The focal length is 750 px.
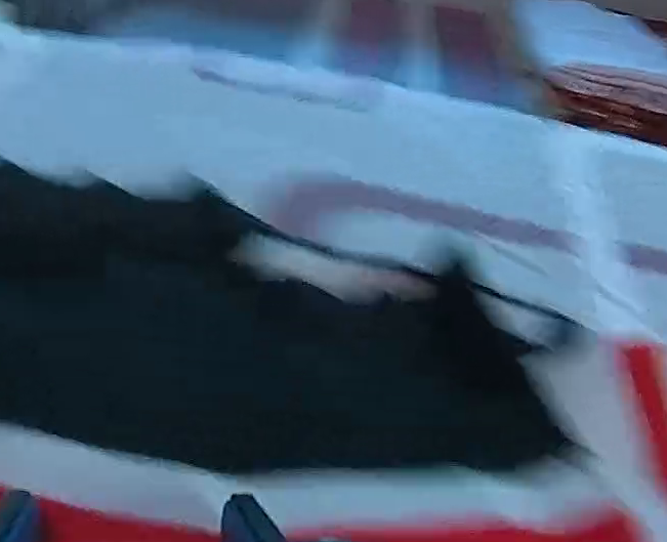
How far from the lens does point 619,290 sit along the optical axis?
0.32 m

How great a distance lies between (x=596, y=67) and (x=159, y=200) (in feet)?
3.40

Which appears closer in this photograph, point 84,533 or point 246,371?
point 84,533

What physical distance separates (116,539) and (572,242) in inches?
10.36

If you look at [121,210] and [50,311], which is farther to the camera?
[121,210]

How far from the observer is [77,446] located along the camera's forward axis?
0.570 ft

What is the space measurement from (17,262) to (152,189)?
8.2 centimetres

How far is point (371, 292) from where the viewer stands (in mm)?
277

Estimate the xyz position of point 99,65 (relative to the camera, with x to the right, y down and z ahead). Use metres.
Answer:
(-0.135, -0.126, 0.433)

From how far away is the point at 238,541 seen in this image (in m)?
0.12

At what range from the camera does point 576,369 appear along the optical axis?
0.792 ft

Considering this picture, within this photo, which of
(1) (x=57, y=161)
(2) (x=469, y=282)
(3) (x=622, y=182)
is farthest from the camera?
(3) (x=622, y=182)

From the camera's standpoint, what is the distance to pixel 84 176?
0.32 m

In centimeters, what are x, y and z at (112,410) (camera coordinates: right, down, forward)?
(-5.6, 3.6, 18.8)

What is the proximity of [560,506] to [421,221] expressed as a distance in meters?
0.17

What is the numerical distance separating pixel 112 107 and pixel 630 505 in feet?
1.02

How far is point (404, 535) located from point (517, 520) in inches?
1.22

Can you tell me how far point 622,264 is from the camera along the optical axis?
13.39 inches

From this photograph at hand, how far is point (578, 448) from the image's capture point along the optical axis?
0.21m

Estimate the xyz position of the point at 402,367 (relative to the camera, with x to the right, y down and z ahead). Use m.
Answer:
(0.022, 0.029, 0.236)

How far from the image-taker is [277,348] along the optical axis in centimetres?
23.3

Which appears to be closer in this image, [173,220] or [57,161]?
[173,220]

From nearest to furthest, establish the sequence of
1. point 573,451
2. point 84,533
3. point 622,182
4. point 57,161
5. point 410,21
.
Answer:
point 84,533, point 573,451, point 57,161, point 622,182, point 410,21
